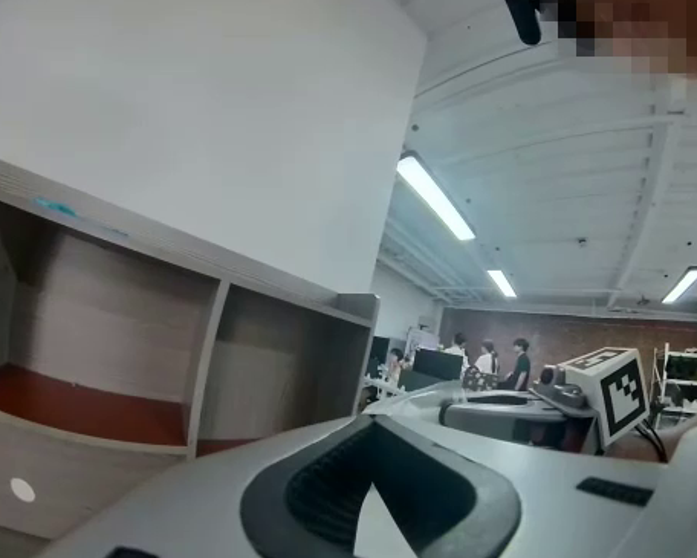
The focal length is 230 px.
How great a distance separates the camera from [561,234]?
6.898ft

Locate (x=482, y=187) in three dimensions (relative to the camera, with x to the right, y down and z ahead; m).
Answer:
(1.301, -0.933, 2.003)

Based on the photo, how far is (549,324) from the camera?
11.716ft

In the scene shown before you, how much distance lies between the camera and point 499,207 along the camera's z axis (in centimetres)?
216.1

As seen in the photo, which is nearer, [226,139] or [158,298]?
[158,298]

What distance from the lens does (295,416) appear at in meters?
0.438

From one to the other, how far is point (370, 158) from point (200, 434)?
742mm

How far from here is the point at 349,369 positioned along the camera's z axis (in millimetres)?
408

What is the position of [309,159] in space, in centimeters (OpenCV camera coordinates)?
(-8.9, -26.6, 48.8)

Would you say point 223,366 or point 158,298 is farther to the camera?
point 223,366

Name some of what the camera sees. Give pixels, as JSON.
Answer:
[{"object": "shelf", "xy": [80, 350]}]

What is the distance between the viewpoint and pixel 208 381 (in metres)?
0.338

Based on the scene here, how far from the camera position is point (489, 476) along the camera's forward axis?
4.2 cm

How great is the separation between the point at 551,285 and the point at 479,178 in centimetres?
301.6

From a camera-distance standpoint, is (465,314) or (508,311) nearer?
(508,311)

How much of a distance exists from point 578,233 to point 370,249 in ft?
9.741

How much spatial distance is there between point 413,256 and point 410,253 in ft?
0.377

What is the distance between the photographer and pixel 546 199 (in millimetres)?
1771
